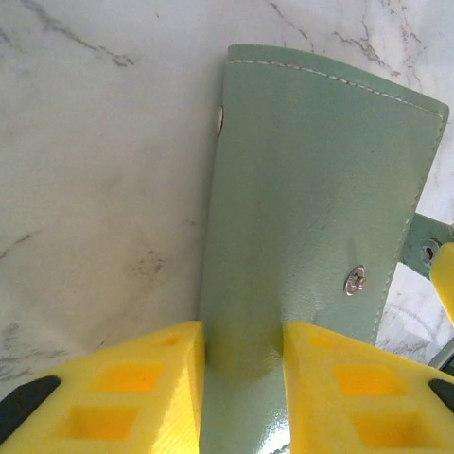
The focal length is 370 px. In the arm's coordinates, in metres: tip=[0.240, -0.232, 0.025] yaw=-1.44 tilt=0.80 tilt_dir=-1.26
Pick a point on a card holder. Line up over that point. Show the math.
Card holder: at (318, 189)
Where the gripper would land: (244, 340)
Gap right in the image ≈ 0.017 m
Gap up in the image ≈ 0.038 m
Image right, in the arm's axes = (cos(yaw), sin(yaw)) = (cos(-1.44), sin(-1.44)) = (0.130, -0.991)
Image up, in the arm's axes = (-sin(yaw), cos(yaw)) = (0.991, 0.130)
Move = gap right · image right + gap up · image up = 0.017 · (0.130, -0.991) + 0.038 · (0.991, 0.130) = (0.040, -0.012) m
Target = tip + move = (0.240, -0.232) + (0.040, -0.012) = (0.280, -0.244) m
Distance to move = √(0.040² + (-0.012)²) = 0.042 m
Lined up before the move (within 0.02 m)? 0.042 ≥ 0.02, so no
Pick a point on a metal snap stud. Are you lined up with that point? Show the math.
Metal snap stud: at (355, 280)
Where the gripper would land: (244, 340)
Gap right in the image ≈ 0.039 m
Gap up in the image ≈ 0.006 m
Image right, in the arm's axes = (cos(yaw), sin(yaw)) = (cos(-1.44), sin(-1.44)) = (0.130, -0.991)
Image up, in the arm's axes = (-sin(yaw), cos(yaw)) = (0.991, 0.130)
Move = gap right · image right + gap up · image up = 0.039 · (0.130, -0.991) + 0.006 · (0.991, 0.130) = (0.011, -0.038) m
Target = tip + move = (0.240, -0.232) + (0.011, -0.038) = (0.251, -0.270) m
Distance to move = √(0.011² + (-0.038)²) = 0.040 m
Lined up (within 0.02 m)? 0.040 ≥ 0.02, so no
